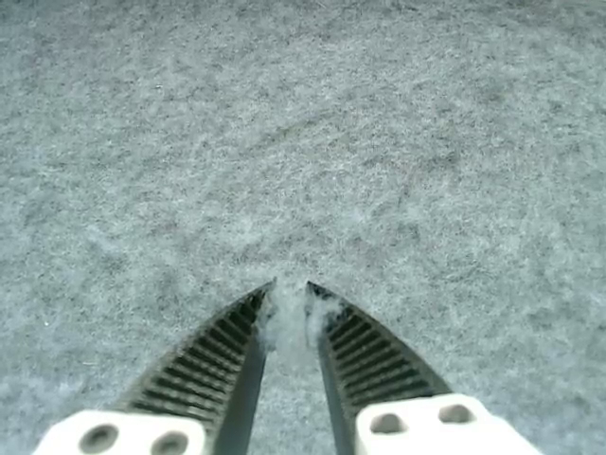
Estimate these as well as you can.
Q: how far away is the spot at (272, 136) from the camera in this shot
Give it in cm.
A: 20.4 cm
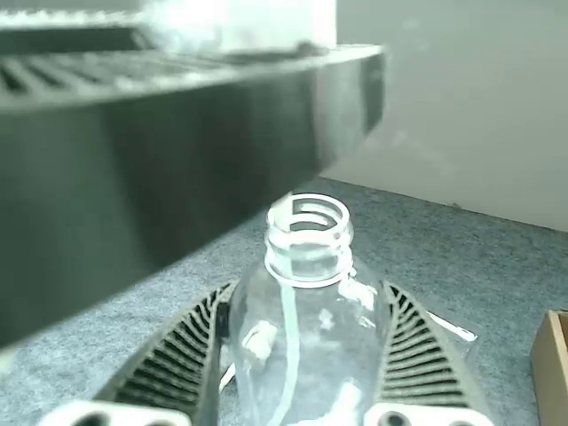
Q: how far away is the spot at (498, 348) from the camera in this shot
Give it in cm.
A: 27.9 cm
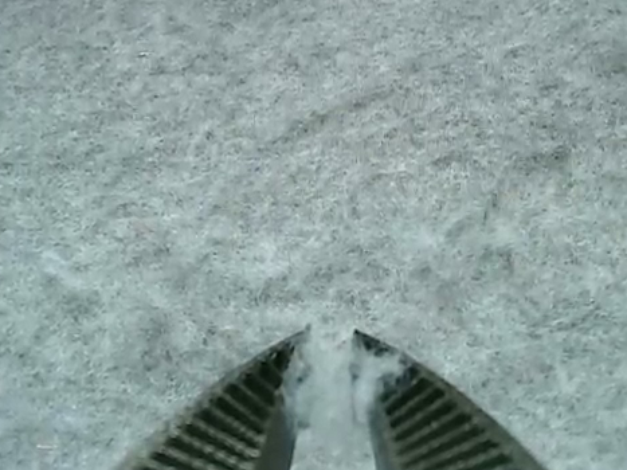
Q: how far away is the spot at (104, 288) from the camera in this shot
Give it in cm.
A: 18.6 cm
